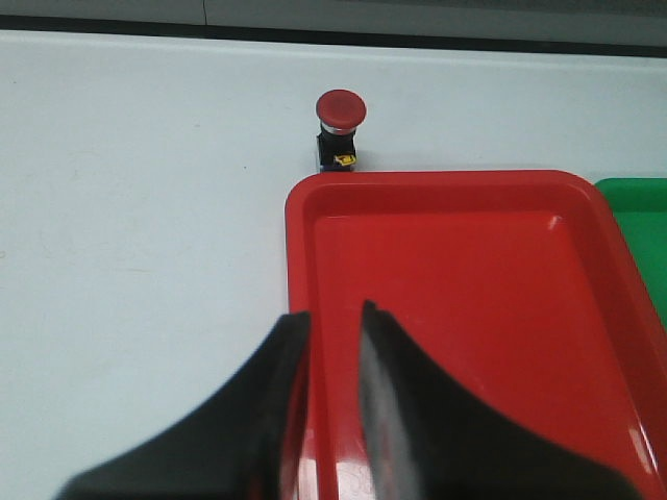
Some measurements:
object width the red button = 3.7 cm
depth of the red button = 38.7 cm
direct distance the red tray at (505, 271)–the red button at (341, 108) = 18.4 cm
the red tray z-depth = 41.2 cm
